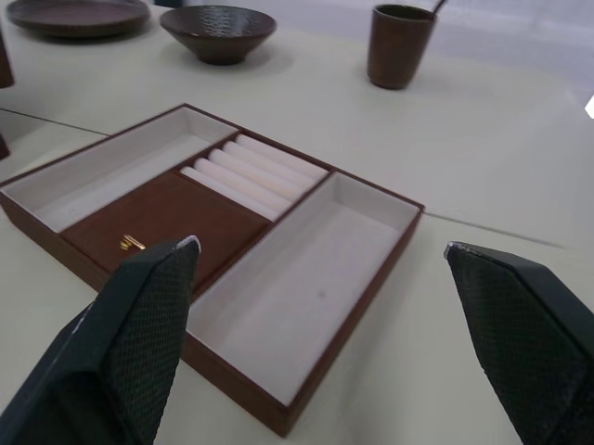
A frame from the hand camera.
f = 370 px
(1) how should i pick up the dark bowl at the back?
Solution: gently, by its rim
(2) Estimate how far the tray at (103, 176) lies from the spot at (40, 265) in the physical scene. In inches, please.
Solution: 3.5 inches
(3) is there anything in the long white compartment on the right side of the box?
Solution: no, it's empty.
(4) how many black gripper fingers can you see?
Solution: two
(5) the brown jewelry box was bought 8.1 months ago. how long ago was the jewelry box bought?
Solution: it was bought 8.1 months ago.
